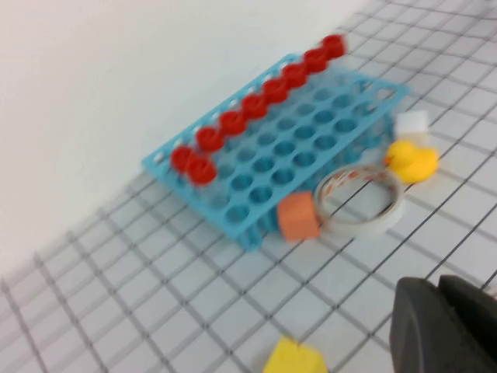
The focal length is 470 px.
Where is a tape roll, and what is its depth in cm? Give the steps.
Pixel: (377, 174)
Edges: (314, 200), (402, 200)
Size in pixels = 402 - 314 = 88 px
Actual size ≈ 8.7 cm
Distance = focal length · actual size / size in pixels = 470 · 8.7 / 88 = 46.5 cm
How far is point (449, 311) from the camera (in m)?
0.093
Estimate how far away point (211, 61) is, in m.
0.648
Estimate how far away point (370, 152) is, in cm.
55.2
